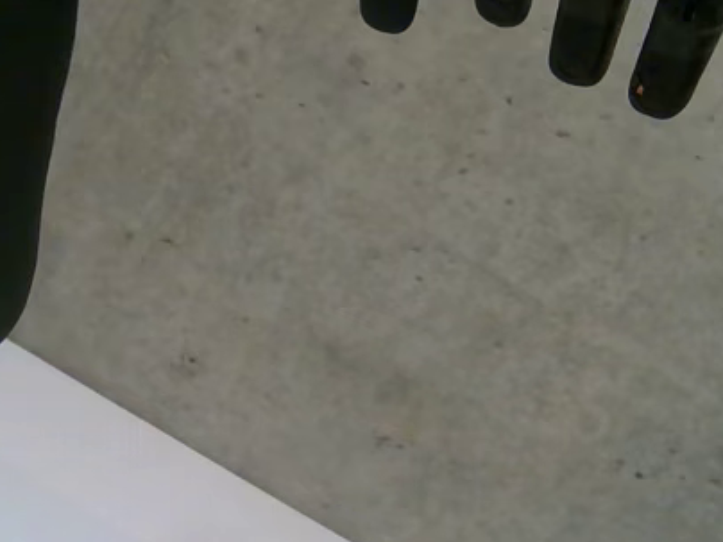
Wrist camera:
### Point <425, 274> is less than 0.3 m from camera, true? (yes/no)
No

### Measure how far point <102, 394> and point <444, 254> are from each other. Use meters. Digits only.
0.362

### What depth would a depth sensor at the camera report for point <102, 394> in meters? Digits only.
0.696

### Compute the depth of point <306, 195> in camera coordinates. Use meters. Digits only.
0.661

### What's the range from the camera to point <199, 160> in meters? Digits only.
0.662

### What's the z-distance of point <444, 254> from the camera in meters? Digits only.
0.662

